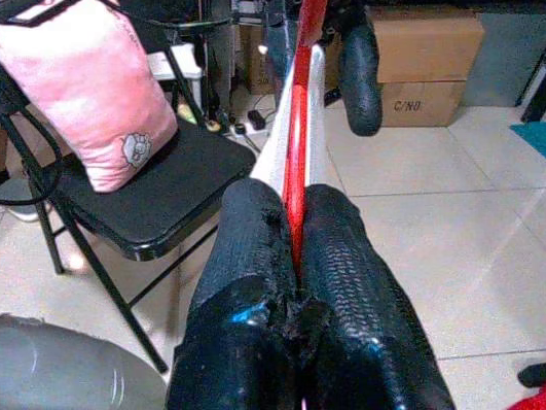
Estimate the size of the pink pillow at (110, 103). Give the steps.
Actual size ≈ 31.4 cm
Edges: (48, 20), (150, 157)
Apparent size = √((150 - 48)² + (157 - 20)²) = 171 px
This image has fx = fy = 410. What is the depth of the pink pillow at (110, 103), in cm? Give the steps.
Depth = focal length × actual size / apparent size = 410 × 31.4 / 171 = 75.3 cm
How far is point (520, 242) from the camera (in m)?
1.185
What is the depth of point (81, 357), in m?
0.365
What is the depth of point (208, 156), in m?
0.918
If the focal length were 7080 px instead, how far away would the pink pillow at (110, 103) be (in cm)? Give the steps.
Depth = focal length × actual size / apparent size = 7080 × 31.4 / 171 = 1300.1 cm
